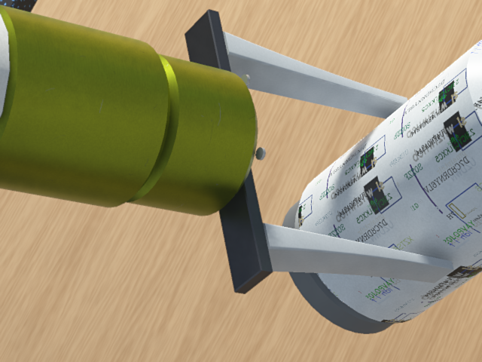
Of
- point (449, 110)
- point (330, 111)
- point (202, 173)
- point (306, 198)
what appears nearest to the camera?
point (202, 173)

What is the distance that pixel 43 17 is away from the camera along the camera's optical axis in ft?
1.823

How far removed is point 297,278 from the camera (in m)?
0.700

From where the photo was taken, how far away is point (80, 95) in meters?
0.542

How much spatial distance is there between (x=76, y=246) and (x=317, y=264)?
3.918 ft

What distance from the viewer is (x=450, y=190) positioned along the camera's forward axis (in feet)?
2.068

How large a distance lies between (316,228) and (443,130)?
86 mm

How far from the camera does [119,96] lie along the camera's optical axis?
0.551 metres

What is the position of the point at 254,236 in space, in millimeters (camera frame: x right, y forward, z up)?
(5, 586, -21)

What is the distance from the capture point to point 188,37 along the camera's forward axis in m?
0.647

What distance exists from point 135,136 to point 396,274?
0.479 feet

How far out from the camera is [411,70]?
6.015 ft

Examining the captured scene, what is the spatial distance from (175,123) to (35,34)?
63mm

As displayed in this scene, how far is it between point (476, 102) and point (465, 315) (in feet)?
3.691

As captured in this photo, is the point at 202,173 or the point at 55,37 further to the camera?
the point at 202,173

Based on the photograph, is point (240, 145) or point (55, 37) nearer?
point (55, 37)

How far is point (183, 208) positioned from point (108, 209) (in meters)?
1.212

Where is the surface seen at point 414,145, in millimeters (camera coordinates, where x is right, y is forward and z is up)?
(72, 640, 14)

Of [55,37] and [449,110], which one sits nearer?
[55,37]

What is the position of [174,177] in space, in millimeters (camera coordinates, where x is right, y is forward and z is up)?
(-25, 576, 1)

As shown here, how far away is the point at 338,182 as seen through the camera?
26.73 inches

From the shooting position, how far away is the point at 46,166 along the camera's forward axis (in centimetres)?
54.5

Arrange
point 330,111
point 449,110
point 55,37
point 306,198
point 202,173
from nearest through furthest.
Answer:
point 55,37
point 202,173
point 449,110
point 306,198
point 330,111
